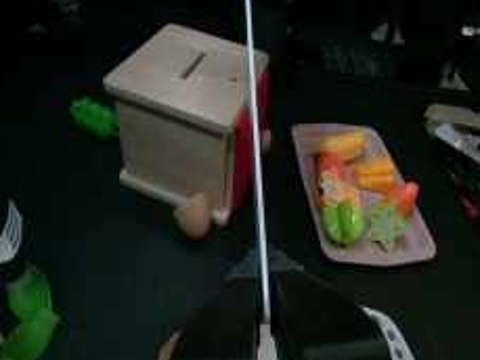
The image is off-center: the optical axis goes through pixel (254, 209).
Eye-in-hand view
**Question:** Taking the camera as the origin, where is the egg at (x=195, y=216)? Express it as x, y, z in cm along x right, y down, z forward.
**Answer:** (-6.4, 0.6, 35.9)

